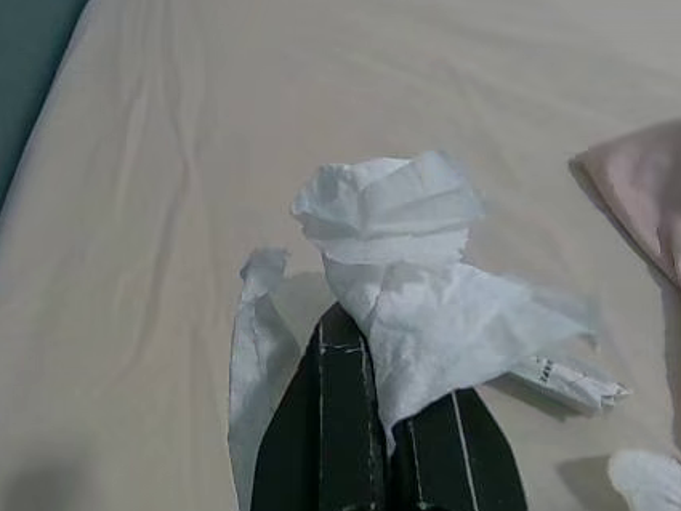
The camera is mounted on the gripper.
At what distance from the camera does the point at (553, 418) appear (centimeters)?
The point at (553, 418) sits about 37.1 centimeters away.
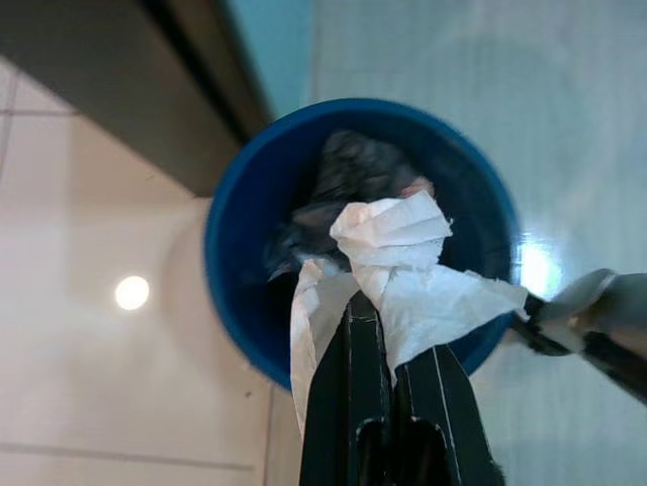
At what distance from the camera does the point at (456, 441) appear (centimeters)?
The point at (456, 441) sits about 6.4 centimeters away.
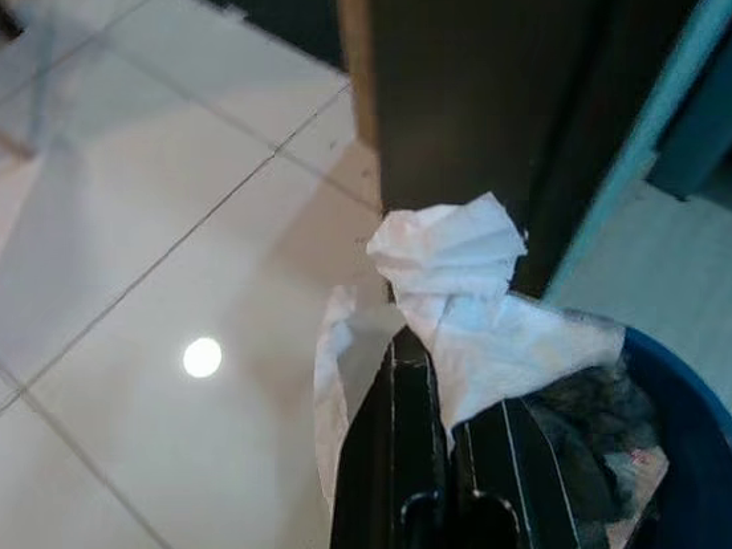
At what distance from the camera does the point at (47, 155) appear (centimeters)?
The point at (47, 155) sits about 99.7 centimeters away.
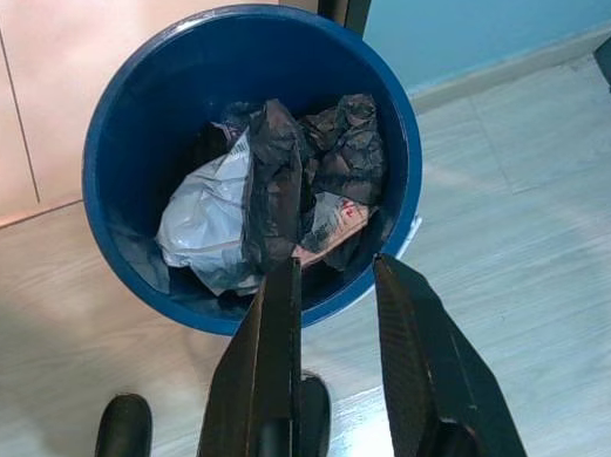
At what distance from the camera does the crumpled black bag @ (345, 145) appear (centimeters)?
The crumpled black bag @ (345, 145) sits about 45.9 centimeters away.
